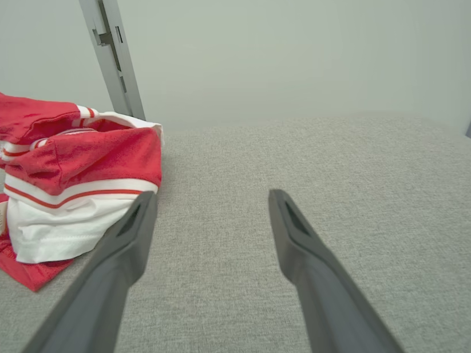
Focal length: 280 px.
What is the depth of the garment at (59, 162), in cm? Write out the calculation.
Physical span ≈ 13.2 cm
Edge pixels: (38, 262), (73, 103)
Apparent span = √((73 − 38)² + (262 − 103)²) = 163 px
Distance from the camera = focal length × physical span ÷ apparent span = 280 × 13.2 ÷ 163 = 22.7 cm
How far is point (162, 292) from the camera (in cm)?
20.2
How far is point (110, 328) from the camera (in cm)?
6.7
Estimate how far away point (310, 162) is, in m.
0.316
